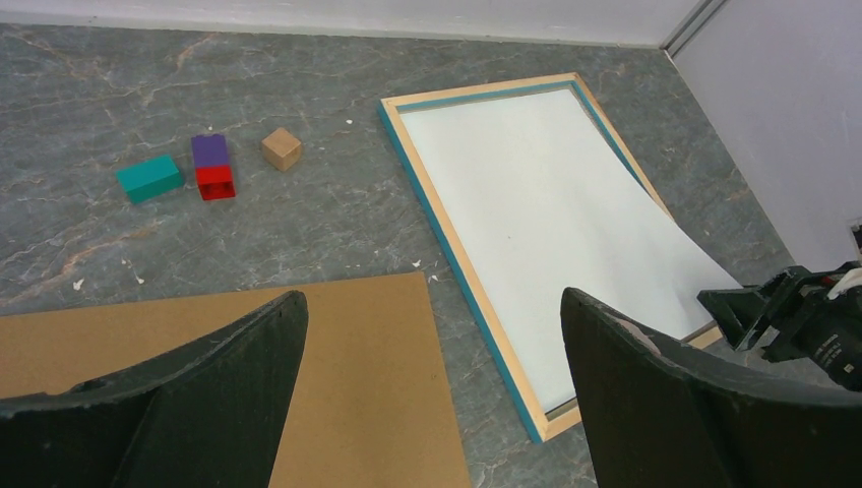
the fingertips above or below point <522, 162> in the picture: below
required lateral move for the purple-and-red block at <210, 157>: left
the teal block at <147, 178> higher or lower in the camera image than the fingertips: higher
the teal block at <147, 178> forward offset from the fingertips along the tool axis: 24 cm
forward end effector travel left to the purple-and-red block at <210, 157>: 27 cm
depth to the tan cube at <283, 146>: 47 cm
